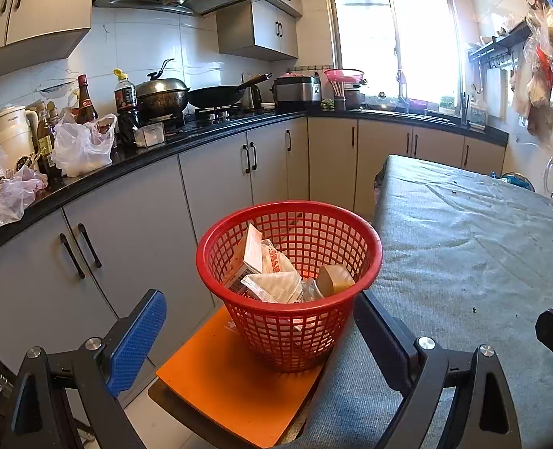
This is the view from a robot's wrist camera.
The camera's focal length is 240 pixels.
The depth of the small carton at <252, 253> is 26 cm.
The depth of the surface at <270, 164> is 124 cm.
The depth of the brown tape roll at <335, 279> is 30 cm.
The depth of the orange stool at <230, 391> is 27 cm.
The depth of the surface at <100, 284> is 51 cm.
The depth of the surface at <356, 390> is 12 cm.
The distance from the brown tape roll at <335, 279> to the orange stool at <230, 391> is 21 cm.
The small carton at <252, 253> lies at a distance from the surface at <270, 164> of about 104 cm.
